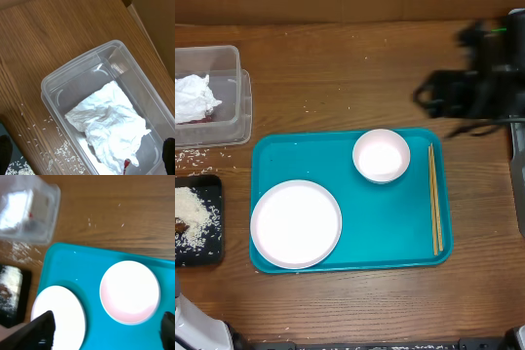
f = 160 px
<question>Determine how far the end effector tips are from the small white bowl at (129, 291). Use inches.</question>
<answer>9.1 in</answer>
